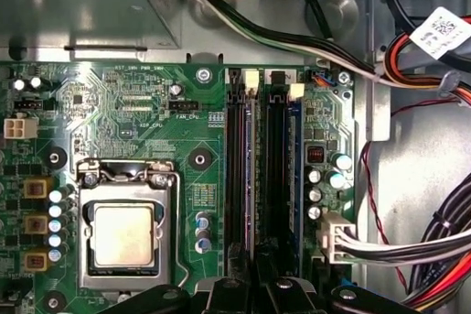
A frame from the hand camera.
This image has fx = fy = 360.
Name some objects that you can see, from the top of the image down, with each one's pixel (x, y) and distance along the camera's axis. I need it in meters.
- white power connector: [20, 128], 0.178 m
- white power connector: [331, 224], 0.168 m

